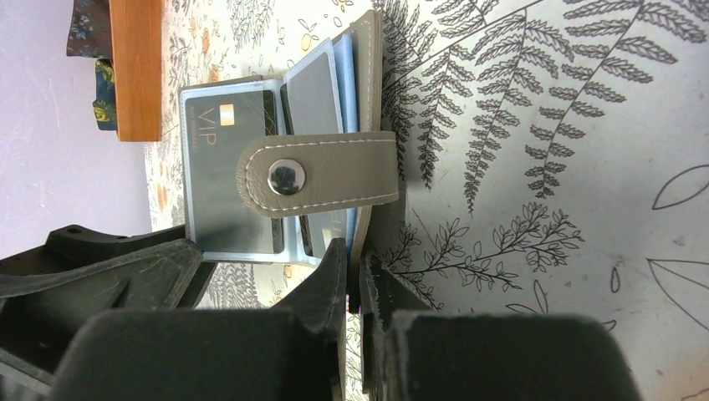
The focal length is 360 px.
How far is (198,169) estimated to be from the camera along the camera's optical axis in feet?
0.65

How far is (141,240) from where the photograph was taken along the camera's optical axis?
222mm

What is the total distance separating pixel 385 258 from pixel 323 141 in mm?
61

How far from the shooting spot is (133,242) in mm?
222

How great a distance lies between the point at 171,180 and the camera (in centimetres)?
45.3

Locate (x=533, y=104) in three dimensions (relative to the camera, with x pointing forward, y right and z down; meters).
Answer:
(0.093, 0.045, -0.026)

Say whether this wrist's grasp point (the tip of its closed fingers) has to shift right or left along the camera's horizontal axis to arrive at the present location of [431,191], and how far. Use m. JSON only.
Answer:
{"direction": "right", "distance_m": 0.026}

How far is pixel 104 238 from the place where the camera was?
9.09 inches

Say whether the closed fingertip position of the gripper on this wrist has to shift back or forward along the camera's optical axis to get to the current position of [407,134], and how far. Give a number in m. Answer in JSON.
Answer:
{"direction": "back", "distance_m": 0.021}

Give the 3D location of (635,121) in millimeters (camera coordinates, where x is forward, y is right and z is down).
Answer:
(76, 59, -18)

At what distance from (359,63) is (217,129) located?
102 millimetres

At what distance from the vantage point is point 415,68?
123 mm

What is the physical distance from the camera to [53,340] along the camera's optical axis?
0.557 ft

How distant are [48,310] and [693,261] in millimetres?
236

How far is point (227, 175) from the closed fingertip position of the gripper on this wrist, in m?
0.09

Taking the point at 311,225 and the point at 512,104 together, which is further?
the point at 311,225

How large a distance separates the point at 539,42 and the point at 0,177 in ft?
2.45

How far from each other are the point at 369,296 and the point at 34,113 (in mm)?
714

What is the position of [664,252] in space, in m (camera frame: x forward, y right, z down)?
(0.075, 0.064, 0.010)

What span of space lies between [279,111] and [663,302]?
165 mm

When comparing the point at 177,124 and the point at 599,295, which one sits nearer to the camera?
the point at 599,295

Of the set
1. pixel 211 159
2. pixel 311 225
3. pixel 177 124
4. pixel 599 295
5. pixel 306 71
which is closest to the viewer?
pixel 599 295

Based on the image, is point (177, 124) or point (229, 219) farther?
point (177, 124)

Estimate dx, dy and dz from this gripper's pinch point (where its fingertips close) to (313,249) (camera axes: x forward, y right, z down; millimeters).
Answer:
(26, -21, 3)

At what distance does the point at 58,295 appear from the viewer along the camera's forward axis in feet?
0.55

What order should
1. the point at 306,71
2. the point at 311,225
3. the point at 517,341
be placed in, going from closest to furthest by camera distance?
the point at 517,341
the point at 306,71
the point at 311,225

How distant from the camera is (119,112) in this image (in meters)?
0.43
